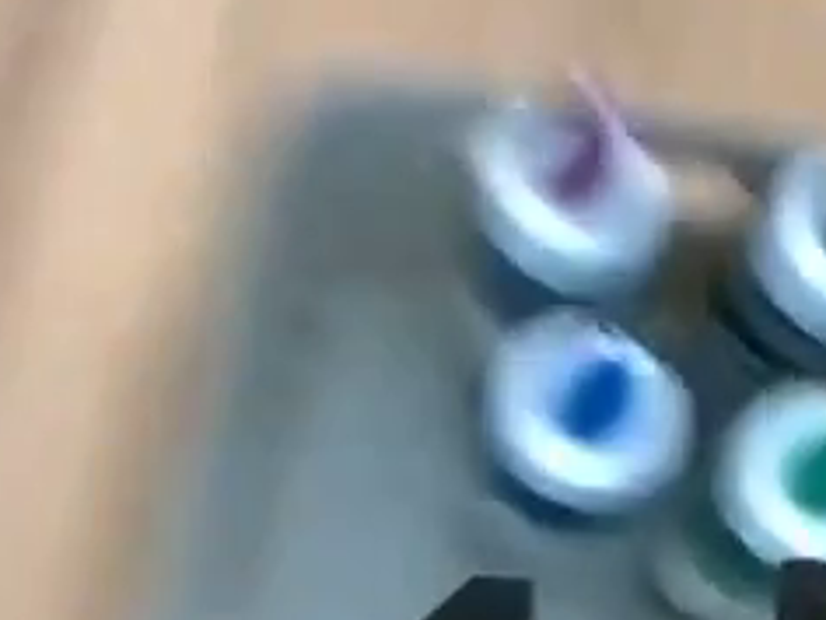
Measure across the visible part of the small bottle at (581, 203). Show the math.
Actual span ≈ 3.3 cm
Edges: (477, 214), (668, 194)
Apparent span = √((668 − 477)² + (214 − 194)²) = 192 px
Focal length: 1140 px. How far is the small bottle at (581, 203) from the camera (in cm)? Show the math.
Distance from the camera = focal length × actual span ÷ apparent span = 1140 × 3.3 ÷ 192 = 19.6 cm
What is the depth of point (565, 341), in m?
0.179
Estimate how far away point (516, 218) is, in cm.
19.1
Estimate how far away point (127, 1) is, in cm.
30.1
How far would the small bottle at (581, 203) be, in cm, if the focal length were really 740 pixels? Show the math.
Distance from the camera = focal length × actual span ÷ apparent span = 740 × 3.3 ÷ 192 = 12.7 cm
